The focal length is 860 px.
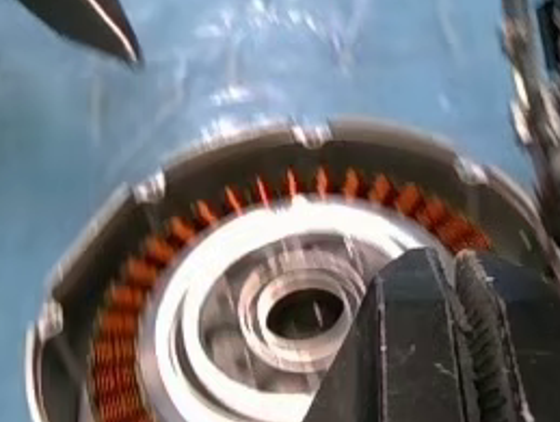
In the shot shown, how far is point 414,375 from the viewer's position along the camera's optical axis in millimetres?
72

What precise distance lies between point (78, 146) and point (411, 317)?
0.620 feet

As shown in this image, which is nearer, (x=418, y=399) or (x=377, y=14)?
(x=418, y=399)

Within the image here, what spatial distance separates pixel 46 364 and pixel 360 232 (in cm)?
6.1

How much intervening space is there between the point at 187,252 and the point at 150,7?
15.6cm

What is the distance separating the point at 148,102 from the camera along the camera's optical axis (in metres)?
0.26

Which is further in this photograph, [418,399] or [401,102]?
[401,102]

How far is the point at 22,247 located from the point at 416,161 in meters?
0.11

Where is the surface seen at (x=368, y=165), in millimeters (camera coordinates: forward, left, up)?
(177, -19, 9)

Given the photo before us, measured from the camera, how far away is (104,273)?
16.7 cm

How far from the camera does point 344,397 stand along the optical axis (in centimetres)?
7.5

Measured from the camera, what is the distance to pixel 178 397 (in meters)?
0.15

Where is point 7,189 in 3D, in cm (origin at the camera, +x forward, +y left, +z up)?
(24.4, 7.5, 0.6)

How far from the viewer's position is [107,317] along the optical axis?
162mm

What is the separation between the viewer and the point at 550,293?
8.1 centimetres

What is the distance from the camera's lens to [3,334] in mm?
207

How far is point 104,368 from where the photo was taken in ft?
0.51

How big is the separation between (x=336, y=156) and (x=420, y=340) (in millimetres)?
104

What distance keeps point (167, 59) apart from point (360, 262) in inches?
5.46

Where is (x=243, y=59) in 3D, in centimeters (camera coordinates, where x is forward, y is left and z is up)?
(27.0, 1.1, 4.7)
